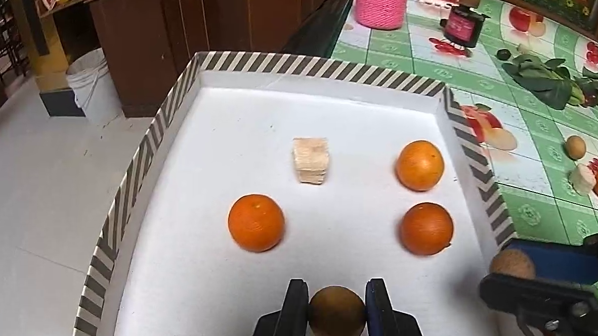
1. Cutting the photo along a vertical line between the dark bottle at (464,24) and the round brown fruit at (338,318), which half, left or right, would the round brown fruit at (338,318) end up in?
left
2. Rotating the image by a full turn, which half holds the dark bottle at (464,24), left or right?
right
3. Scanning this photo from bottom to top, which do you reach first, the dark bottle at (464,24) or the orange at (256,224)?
the orange
